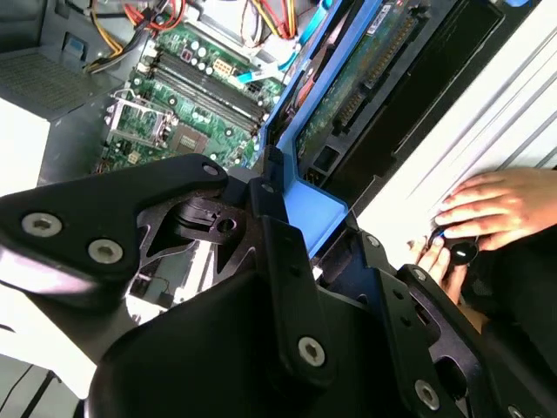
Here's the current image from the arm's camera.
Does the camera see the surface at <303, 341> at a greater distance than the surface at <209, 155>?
No

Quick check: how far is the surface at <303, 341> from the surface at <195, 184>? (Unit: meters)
0.054 metres

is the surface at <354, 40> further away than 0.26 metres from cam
No

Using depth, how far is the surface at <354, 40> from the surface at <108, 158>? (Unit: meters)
0.390 metres

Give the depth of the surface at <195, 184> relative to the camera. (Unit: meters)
0.098 metres

